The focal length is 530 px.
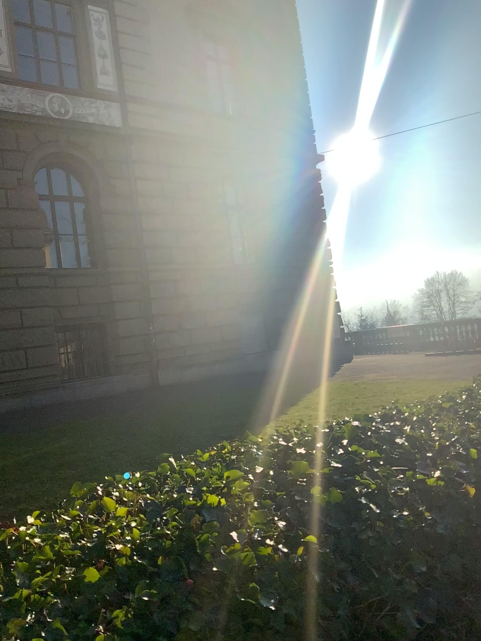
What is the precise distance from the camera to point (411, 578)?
4.02ft

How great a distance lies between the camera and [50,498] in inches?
151

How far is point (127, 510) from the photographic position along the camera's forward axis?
1.39 metres

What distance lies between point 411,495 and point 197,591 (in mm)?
703

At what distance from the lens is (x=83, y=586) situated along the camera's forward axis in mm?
1032

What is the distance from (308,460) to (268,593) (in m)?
0.64

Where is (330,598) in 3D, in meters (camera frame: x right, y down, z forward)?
(0.20, 0.63, 1.17)

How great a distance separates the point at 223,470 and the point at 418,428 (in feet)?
2.61

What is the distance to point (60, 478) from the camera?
4328mm

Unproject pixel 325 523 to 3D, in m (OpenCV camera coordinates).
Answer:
(0.22, 0.54, 1.36)

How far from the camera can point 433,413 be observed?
2.14 m

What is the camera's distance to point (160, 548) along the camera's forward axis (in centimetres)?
117

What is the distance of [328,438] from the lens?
6.36ft

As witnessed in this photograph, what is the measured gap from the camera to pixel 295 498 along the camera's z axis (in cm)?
147

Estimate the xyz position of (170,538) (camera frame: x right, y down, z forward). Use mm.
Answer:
(-157, 513, 1211)
